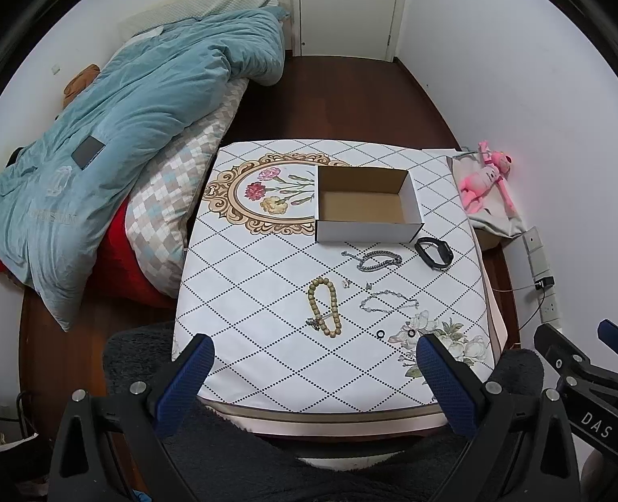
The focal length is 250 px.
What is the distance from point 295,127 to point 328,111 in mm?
248

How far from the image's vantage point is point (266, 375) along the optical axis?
0.33 m

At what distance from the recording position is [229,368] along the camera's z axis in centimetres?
33.7

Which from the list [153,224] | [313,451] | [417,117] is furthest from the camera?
[417,117]

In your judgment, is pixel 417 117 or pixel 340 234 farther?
pixel 417 117

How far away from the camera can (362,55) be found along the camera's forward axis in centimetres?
168.5

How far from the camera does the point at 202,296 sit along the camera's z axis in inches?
15.23

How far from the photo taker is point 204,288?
39.3cm

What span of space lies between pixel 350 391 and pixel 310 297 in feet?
0.53

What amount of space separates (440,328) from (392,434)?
0.20 meters

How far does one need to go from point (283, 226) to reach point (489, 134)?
1042 mm

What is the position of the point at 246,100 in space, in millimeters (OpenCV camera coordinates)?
(-409, -987, 1359)

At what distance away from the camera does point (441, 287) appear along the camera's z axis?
0.39m

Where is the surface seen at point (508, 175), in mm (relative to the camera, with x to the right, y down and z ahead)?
(796, -317, 718)

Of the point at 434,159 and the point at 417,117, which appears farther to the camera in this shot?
the point at 417,117

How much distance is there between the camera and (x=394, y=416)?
0.30 metres

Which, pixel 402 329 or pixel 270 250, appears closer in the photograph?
pixel 402 329

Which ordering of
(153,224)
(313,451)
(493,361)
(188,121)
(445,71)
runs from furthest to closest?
(445,71)
(188,121)
(153,224)
(493,361)
(313,451)

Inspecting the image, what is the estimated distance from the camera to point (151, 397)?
0.194 feet

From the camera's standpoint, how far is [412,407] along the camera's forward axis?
30.7cm

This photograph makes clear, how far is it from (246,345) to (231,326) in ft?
0.13

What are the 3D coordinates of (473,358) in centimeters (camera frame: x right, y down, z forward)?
(28.8, 18.5, 33.1)

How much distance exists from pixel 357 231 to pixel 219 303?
0.26 meters
